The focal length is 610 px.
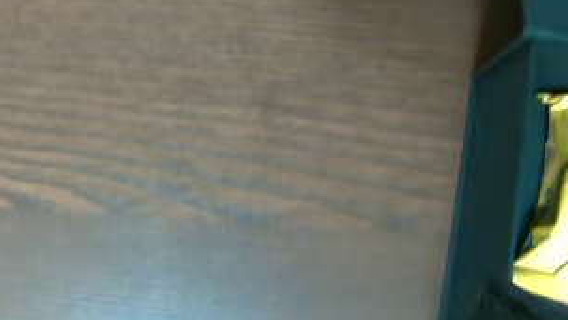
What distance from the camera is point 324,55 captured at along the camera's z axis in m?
0.376

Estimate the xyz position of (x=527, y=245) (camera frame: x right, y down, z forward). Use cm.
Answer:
(12.4, 4.3, 35.0)

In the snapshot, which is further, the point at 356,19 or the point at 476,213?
the point at 356,19

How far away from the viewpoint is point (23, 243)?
0.365 m

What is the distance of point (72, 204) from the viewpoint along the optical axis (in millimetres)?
367

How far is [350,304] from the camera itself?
0.364 meters

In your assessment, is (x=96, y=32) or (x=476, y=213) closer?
(x=476, y=213)

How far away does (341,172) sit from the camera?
0.370 metres

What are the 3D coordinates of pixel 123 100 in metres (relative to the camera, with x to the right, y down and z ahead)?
(-0.101, -0.037, 0.373)

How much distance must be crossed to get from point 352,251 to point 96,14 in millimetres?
215

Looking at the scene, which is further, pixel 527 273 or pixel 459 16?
pixel 459 16

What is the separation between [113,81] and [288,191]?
12.8cm

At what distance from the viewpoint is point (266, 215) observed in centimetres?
36.8

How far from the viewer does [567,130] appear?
0.351m

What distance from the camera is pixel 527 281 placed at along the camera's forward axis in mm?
346

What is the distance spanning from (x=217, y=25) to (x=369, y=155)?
0.121m

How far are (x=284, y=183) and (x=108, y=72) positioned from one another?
5.13 inches

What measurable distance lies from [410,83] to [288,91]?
7.1 cm

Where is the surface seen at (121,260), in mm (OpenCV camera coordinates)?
(-98, 60, 365)

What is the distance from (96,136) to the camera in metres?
0.371

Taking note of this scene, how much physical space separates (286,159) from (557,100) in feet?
0.492
